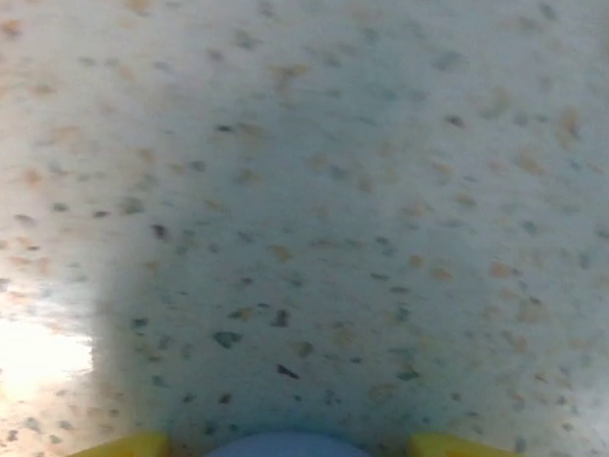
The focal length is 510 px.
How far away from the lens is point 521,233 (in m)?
0.081

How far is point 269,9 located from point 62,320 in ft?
0.192

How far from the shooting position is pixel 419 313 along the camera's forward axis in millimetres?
85

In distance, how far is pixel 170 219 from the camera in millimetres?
79

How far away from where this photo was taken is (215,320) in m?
0.084

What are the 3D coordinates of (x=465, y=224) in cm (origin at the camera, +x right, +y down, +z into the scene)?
(2.5, 0.0, 8.1)

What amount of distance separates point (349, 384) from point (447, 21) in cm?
5.8

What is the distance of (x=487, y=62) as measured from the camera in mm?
74

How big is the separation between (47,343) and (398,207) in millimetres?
63

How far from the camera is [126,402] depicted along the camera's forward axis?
88mm

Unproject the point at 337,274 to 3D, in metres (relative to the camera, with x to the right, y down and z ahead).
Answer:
(0.005, 0.007, 0.082)

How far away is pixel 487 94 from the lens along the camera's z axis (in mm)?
76

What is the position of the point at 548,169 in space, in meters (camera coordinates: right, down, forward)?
(0.036, -0.009, 0.079)

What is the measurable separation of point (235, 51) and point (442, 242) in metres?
0.042

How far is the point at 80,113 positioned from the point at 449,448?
0.077m

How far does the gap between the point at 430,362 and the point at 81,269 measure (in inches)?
2.36

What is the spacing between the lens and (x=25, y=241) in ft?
0.260

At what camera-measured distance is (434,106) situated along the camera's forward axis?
0.076 m
